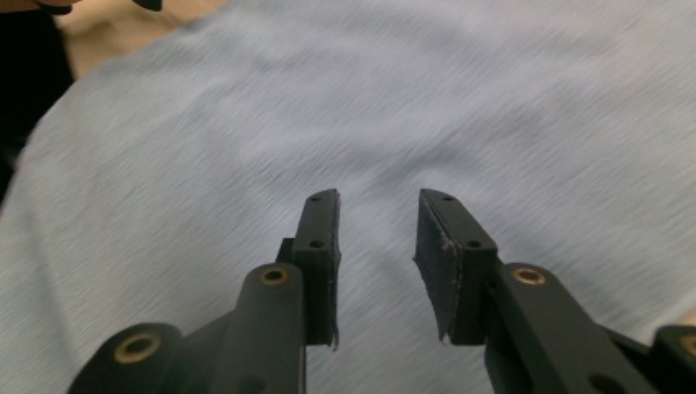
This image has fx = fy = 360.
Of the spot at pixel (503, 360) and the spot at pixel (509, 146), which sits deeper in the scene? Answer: the spot at pixel (509, 146)
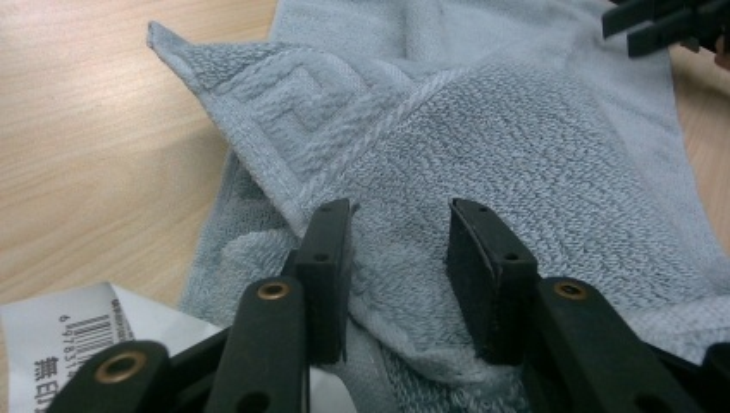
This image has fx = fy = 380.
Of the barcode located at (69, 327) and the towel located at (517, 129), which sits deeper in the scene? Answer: the towel
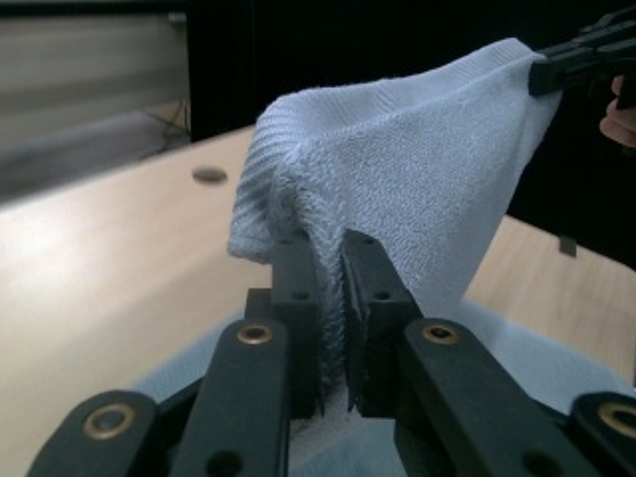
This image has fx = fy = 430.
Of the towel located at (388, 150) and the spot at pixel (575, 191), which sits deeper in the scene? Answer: the spot at pixel (575, 191)
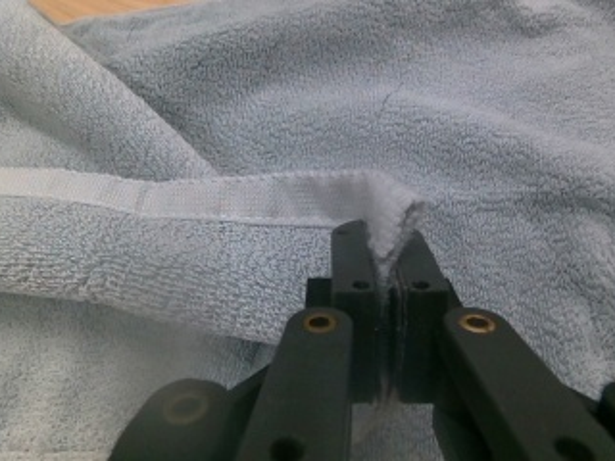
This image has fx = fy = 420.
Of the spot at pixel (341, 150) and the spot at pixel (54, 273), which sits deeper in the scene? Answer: the spot at pixel (341, 150)
